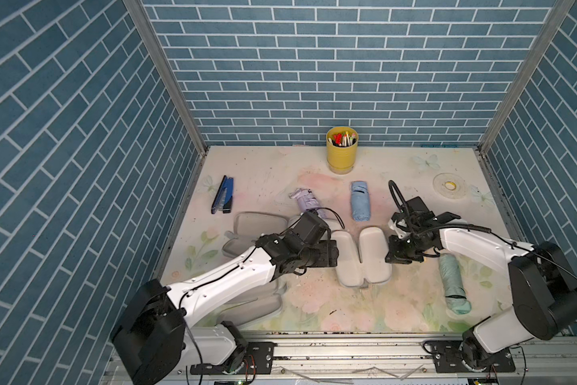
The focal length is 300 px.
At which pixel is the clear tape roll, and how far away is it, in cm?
(446, 185), 111.6 cm
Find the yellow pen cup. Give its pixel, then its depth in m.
(343, 162), 1.120 m
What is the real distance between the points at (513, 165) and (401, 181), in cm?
40.7
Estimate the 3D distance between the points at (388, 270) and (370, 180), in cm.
36.9
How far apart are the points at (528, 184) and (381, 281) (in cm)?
62.1
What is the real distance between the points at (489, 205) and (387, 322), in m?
0.57
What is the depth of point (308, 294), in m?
0.86
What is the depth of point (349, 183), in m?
1.12
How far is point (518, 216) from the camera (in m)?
1.07
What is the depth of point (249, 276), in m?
0.52
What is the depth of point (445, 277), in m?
0.86
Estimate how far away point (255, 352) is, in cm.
75.7
